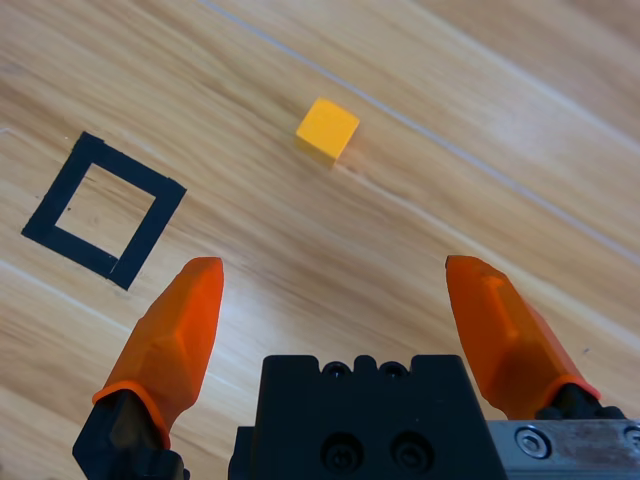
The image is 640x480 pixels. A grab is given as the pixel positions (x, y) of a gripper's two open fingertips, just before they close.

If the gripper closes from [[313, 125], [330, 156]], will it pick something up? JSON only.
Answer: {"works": false, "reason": "too_narrow"}

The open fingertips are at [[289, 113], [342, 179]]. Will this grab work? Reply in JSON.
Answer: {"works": true}

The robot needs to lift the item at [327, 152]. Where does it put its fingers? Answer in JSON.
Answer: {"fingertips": [[293, 121], [354, 156]]}

